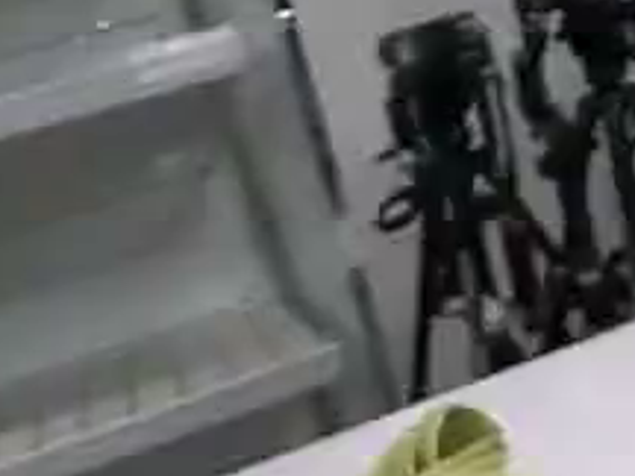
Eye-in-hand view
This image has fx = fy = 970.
<question>Tell me which of the spot at [54, 89] and the spot at [80, 201] is more distant from the lens.
1) the spot at [80, 201]
2) the spot at [54, 89]</question>
<answer>1</answer>
<question>Distance between the spot at [254, 351] and the spot at [477, 295] please
1) 0.46 metres
2) 0.72 metres
3) 0.30 metres
4) 0.19 metres</question>
<answer>3</answer>
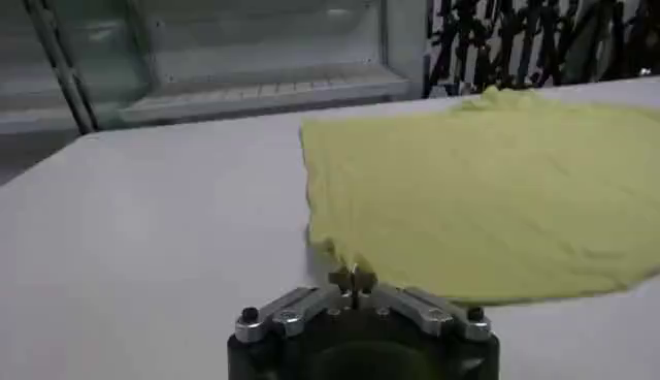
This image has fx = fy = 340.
<question>Tell me which of the lime T-shirt located at [485, 195] and the spot at [536, 23] is more distant from the lens.
1) the lime T-shirt located at [485, 195]
2) the spot at [536, 23]</question>
<answer>2</answer>
<question>Distance between the spot at [622, 315] and the lime T-shirt located at [485, 195] please
1) 0.49 metres
2) 0.33 metres
3) 0.15 metres
4) 0.23 metres</question>
<answer>3</answer>
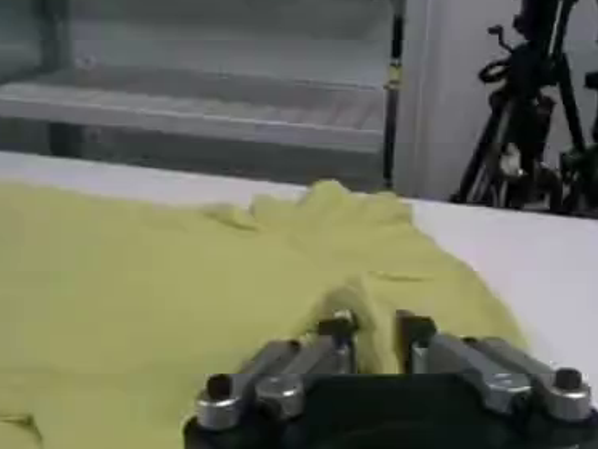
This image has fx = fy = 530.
<question>Tell me which of the spot at [24, 23] and the shirt located at [53, 297] is more distant from the lens.
1) the shirt located at [53, 297]
2) the spot at [24, 23]</question>
<answer>2</answer>
<question>Distance between the spot at [497, 260] and the shirt located at [53, 297] please
1) 0.30 metres
2) 0.44 metres</question>
<answer>1</answer>
